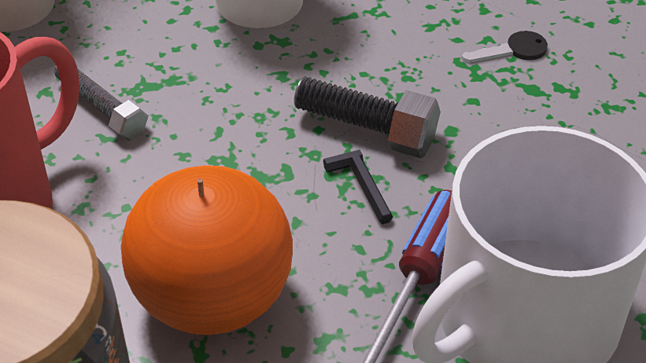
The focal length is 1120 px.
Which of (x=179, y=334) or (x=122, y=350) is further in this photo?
(x=179, y=334)

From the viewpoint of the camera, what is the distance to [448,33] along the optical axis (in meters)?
0.713

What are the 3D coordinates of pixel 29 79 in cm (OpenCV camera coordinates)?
(-17.9, -6.2, 68.1)

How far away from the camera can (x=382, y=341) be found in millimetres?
532

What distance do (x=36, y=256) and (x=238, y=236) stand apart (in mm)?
126

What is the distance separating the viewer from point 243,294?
1.667 ft

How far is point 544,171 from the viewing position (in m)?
0.550

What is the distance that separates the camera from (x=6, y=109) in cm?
53.4

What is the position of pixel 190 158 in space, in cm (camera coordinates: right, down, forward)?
(-7.5, -1.3, 63.5)

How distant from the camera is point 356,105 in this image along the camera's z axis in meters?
0.633

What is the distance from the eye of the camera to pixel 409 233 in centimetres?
59.6

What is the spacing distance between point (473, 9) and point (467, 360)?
27.6cm

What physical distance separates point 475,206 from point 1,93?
0.234 m

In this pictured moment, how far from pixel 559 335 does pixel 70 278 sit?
226mm

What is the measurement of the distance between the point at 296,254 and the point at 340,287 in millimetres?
32

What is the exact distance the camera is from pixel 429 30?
2.345ft

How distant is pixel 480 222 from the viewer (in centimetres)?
56.7

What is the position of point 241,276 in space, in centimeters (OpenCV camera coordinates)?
(-3.7, 4.3, 50.4)

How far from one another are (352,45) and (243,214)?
0.226m
